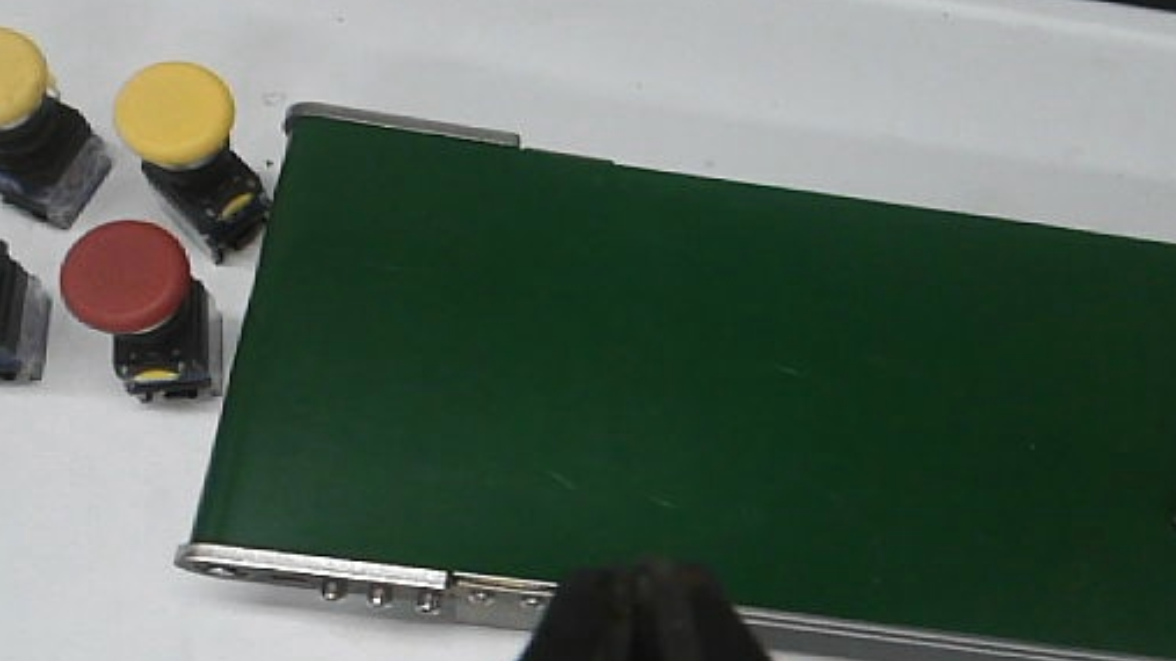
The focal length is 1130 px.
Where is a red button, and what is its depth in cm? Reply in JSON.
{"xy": [124, 277], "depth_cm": 35.2}
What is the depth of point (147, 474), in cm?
40.6
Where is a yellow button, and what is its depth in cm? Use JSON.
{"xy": [175, 107], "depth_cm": 37.5}
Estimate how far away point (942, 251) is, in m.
0.397
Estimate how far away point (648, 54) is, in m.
0.496
